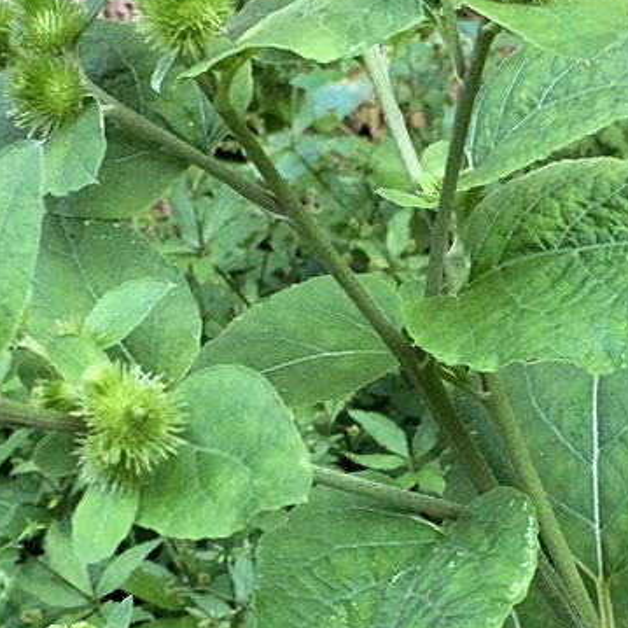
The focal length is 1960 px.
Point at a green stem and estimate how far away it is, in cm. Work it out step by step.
Position in the image: (361, 300)
Edge pixels: (219, 95), (495, 481)
Size in the image = √((495 - 219)² + (481 - 95)²) = 475 px
Physical size ≈ 15.3 cm
Distance = focal length × physical size / size in the image = 1960 × 15.3 / 475 = 63.1 cm
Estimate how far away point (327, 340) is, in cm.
68.4
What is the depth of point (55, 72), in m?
0.567
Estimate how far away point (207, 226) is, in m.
1.457
